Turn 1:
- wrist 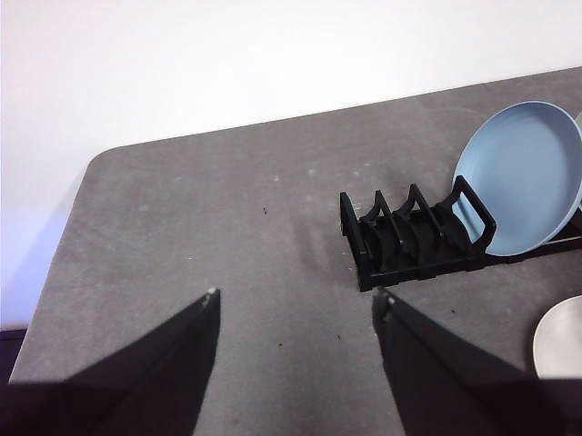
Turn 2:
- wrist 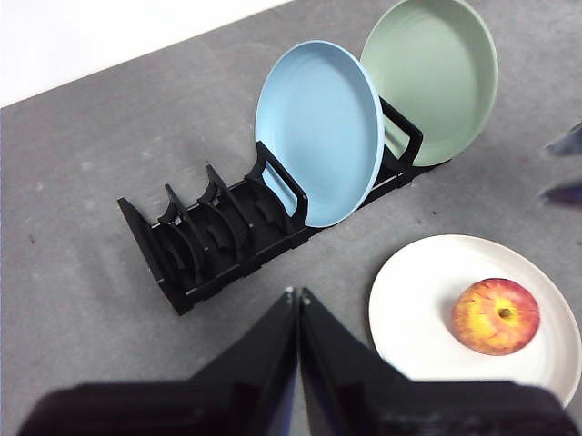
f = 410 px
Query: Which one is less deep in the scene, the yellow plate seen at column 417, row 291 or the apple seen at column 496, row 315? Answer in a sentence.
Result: The apple sits closer.
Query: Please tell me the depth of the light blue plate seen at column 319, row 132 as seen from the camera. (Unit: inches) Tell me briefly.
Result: Depth: 18.5 inches.
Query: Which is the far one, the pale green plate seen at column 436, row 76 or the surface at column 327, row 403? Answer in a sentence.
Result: The pale green plate seen at column 436, row 76 lies farther out.
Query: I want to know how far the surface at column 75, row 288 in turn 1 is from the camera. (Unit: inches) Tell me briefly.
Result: Looks like 24.0 inches.
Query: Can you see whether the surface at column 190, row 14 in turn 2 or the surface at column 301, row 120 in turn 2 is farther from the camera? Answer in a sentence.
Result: It would be the surface at column 190, row 14 in turn 2.
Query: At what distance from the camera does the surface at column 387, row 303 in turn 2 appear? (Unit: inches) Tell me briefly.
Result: Roughly 17.2 inches from the viewpoint.
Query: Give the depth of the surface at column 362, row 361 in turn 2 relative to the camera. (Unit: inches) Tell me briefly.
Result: Close to 3.3 inches.
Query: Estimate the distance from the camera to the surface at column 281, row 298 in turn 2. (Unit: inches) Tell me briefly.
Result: 4.8 inches from the camera.
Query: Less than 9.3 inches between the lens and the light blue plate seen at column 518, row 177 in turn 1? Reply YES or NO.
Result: NO
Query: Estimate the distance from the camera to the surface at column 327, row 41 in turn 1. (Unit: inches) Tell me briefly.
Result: 31.3 inches, roughly.
